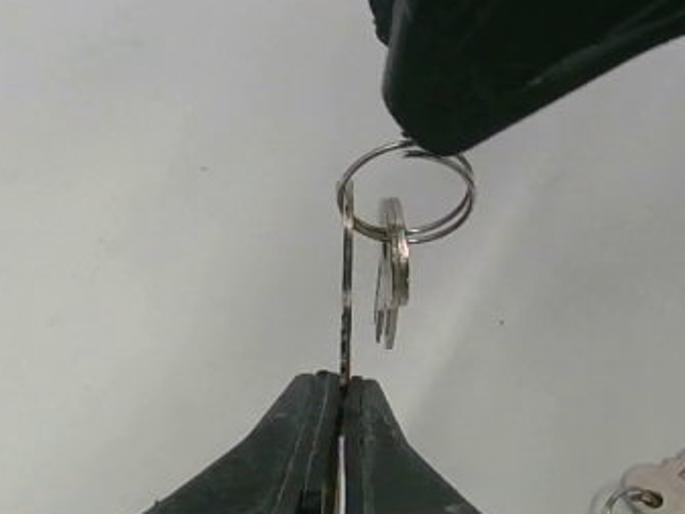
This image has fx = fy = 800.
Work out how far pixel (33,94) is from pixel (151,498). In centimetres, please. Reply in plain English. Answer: The segment joining pixel (33,94) and pixel (151,498) has a length of 16.8 cm.
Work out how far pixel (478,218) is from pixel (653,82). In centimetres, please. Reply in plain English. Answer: The segment joining pixel (478,218) and pixel (653,82) has a length of 9.9 cm.
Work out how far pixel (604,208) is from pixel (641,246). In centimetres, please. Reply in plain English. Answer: The segment joining pixel (604,208) and pixel (641,246) has a length of 1.9 cm.
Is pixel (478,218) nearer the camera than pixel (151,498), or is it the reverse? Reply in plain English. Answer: Looking at pixel (478,218) and pixel (151,498), the camera sits closer to pixel (151,498).
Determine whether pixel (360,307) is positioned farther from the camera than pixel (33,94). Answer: No.
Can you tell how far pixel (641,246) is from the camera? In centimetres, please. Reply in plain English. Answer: Pixel (641,246) has a depth from the camera of 27.2 cm.
